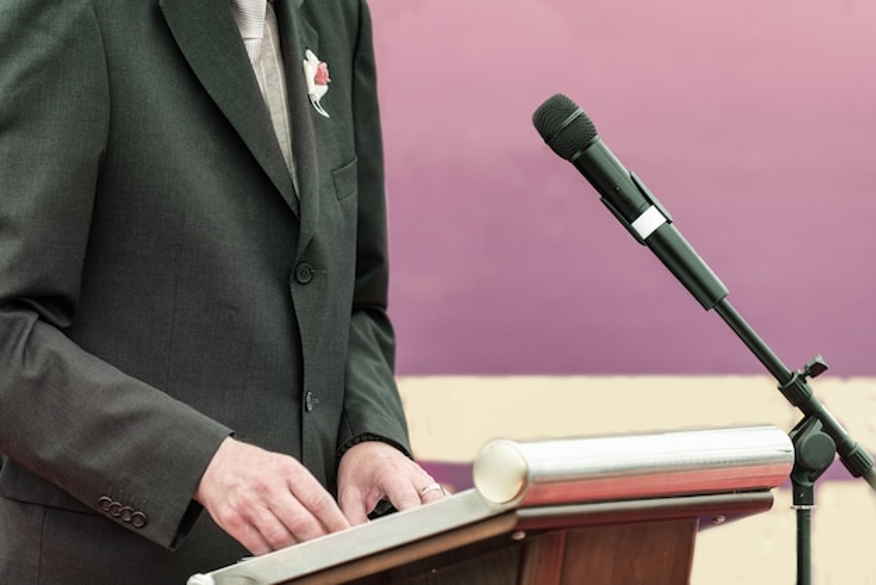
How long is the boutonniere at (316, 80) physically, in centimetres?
7

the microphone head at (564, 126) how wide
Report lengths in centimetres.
5

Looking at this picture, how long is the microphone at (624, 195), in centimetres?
25

